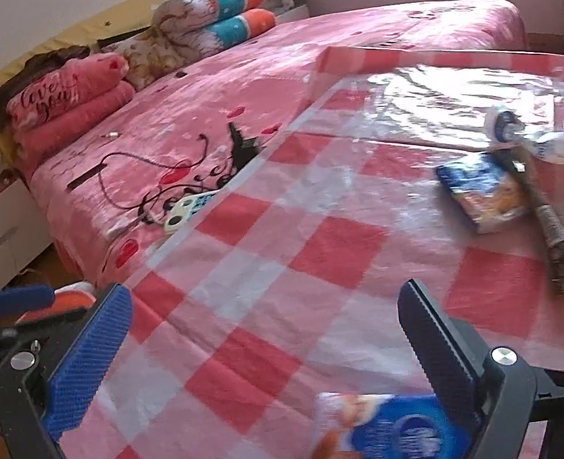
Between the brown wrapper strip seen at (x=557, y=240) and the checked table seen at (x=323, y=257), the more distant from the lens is the checked table.
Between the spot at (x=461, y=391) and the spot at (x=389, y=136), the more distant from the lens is the spot at (x=389, y=136).
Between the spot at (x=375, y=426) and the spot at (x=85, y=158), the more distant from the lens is the spot at (x=85, y=158).
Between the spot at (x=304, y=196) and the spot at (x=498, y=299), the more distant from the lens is the spot at (x=304, y=196).
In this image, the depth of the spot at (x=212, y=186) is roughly 23.7 in.
